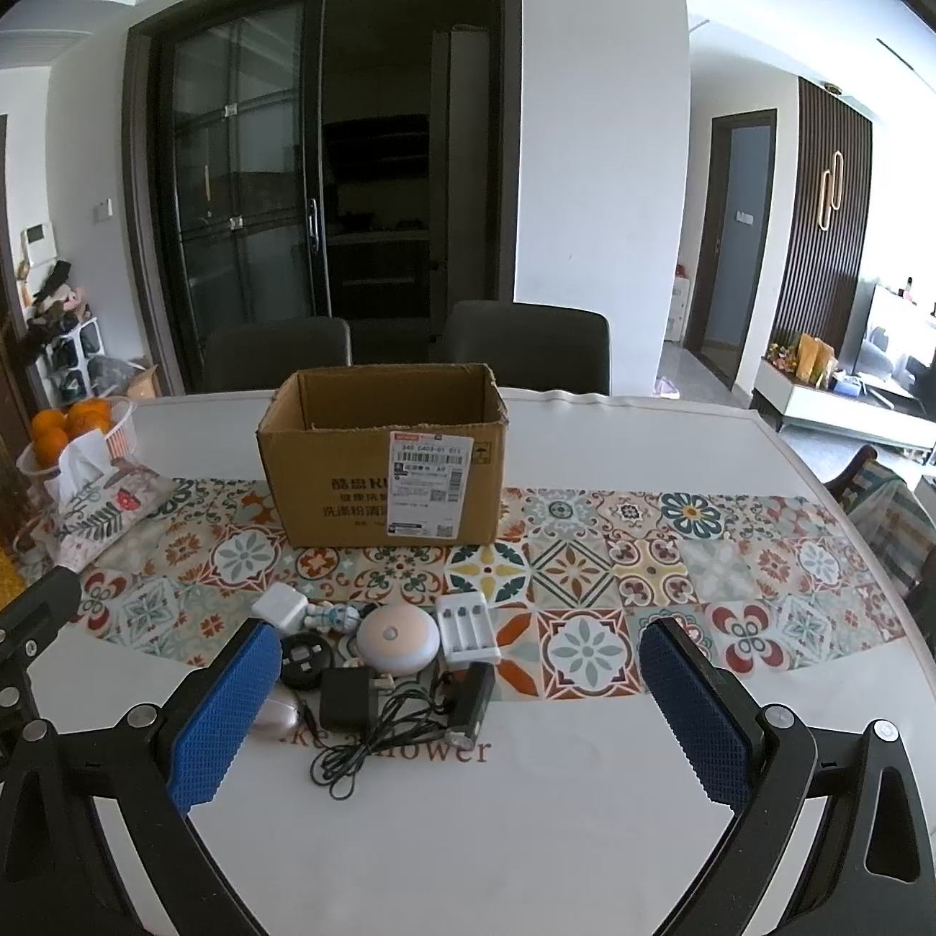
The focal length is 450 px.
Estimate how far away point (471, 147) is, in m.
1.287
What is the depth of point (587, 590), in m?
0.437
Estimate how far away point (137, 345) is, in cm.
155.2
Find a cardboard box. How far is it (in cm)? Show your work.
Location: (346, 443)
Edge pixels: (261, 457), (503, 453)
Span in pixels = √((503 − 261)² + (457 − 453)²) = 242 px
Physical span ≈ 22.9 cm
Distance from the camera = focal length × physical span ÷ span in pixels = 450 × 22.9 ÷ 242 = 42.6 cm
